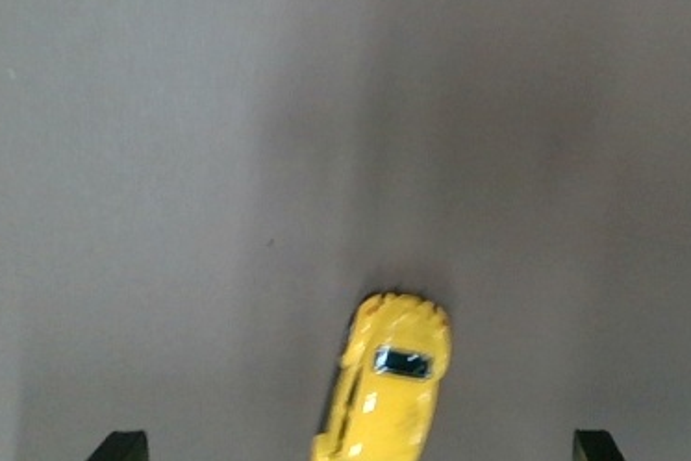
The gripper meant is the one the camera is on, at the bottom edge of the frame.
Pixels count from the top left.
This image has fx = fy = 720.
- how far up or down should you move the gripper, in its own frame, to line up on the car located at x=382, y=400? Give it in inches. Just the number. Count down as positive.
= 1.9
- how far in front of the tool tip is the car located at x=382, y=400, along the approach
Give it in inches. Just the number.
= 5.5
